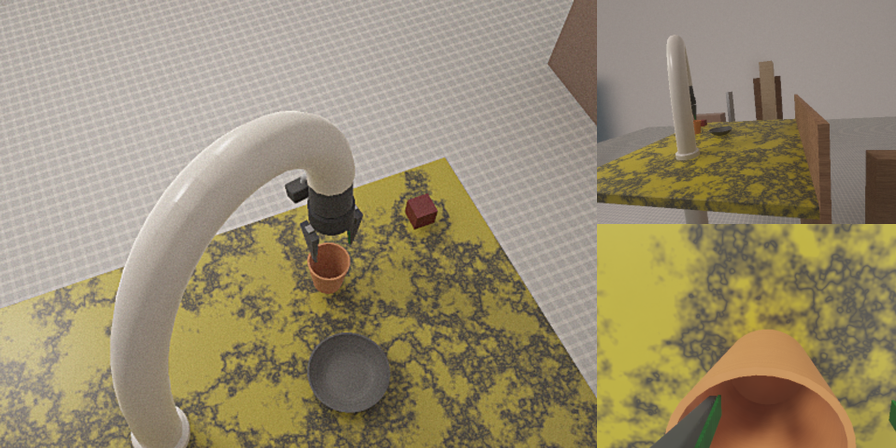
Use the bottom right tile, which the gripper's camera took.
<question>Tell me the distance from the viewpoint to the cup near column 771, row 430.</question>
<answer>173 millimetres</answer>
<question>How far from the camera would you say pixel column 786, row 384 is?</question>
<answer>188 millimetres</answer>
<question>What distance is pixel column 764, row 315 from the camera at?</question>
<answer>179 millimetres</answer>
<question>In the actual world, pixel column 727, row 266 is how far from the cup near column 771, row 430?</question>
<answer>93 millimetres</answer>
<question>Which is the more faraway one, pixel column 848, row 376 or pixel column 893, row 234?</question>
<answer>pixel column 848, row 376</answer>
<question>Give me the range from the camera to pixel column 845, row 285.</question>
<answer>169 millimetres</answer>
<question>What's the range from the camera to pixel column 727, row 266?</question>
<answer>173 millimetres</answer>
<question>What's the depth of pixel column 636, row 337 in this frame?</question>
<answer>191 millimetres</answer>
